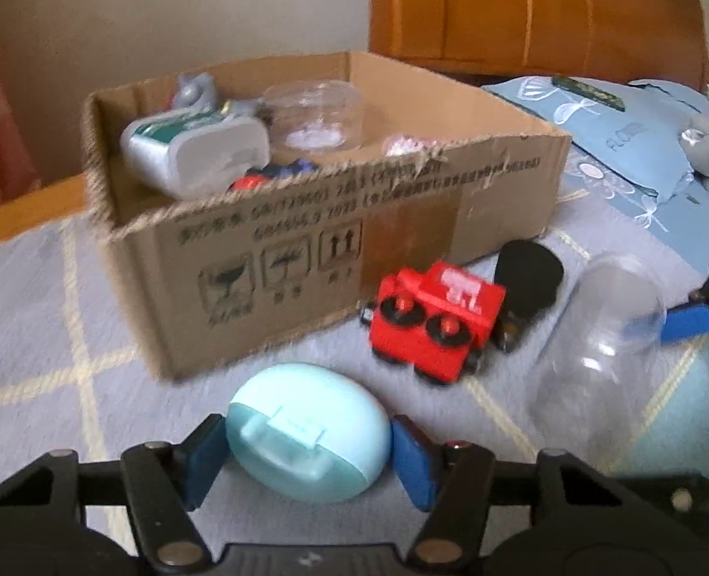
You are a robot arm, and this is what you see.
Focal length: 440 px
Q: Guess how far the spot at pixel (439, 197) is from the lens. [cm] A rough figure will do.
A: 19
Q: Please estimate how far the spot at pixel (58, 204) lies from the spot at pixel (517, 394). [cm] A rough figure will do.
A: 33
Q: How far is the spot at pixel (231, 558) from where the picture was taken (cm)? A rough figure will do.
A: 5
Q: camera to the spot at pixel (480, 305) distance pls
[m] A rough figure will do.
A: 0.18
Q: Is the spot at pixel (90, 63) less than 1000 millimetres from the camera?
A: yes
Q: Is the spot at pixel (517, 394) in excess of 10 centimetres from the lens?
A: yes
